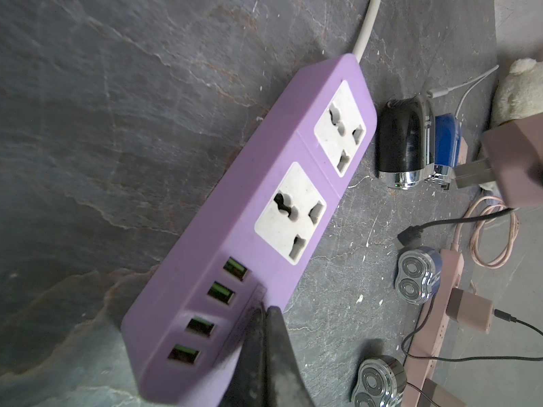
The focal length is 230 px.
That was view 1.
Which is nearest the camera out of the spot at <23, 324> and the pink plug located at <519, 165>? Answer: spot at <23, 324>
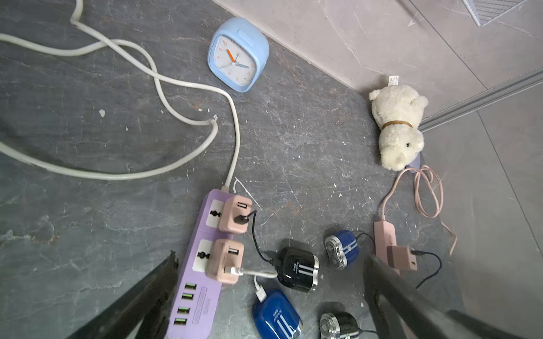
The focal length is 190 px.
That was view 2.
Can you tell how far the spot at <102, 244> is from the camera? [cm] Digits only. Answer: 21.5
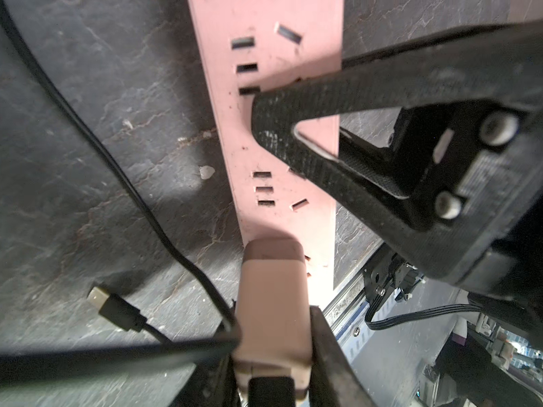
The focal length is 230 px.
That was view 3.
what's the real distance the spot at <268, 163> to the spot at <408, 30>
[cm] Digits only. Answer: 18.3
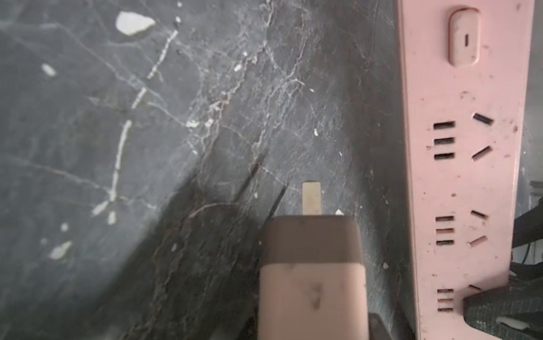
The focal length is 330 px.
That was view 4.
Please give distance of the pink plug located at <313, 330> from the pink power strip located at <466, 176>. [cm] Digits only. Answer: 8.7
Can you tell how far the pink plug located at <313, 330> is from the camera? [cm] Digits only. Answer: 7.5
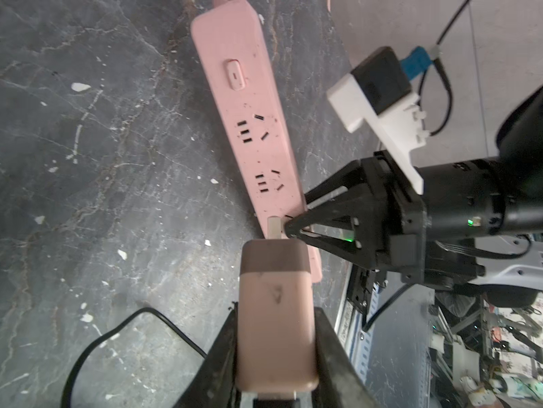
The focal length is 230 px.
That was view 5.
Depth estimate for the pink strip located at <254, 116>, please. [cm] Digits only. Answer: 16.5
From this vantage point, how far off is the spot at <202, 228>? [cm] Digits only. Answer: 19.2
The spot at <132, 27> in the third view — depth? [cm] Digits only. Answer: 8.0
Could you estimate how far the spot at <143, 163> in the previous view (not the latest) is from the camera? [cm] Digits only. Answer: 8.6
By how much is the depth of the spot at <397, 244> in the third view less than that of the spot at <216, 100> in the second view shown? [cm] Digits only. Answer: 27.7
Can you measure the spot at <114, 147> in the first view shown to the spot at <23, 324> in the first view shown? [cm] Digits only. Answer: 6.1
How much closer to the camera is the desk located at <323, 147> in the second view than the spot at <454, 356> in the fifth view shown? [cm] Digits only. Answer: 33.4
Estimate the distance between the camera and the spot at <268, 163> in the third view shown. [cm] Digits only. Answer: 8.7
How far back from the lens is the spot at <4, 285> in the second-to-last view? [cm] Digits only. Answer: 7.0
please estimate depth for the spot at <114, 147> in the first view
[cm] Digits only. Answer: 8.0
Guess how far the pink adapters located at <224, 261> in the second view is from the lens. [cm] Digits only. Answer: 20.4
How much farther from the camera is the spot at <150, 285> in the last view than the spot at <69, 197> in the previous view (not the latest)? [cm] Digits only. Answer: 8.7
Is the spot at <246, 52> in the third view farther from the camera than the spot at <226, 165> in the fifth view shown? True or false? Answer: false
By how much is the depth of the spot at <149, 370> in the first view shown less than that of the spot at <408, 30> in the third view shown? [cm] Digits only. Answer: 10.5
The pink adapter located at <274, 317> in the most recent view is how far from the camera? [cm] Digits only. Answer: 7.4
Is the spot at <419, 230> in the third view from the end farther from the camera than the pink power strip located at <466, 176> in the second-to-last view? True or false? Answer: false
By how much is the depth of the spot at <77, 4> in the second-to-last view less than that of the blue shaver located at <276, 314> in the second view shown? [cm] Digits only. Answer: 18.3
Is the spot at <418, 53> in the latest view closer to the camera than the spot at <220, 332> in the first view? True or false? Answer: false
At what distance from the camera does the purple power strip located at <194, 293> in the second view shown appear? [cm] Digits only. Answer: 21.8
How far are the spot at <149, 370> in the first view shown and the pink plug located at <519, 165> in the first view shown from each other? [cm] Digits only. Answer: 16.4
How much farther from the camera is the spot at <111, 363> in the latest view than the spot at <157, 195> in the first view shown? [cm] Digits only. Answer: 5.3
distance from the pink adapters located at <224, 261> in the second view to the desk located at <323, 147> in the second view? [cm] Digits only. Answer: 34.0
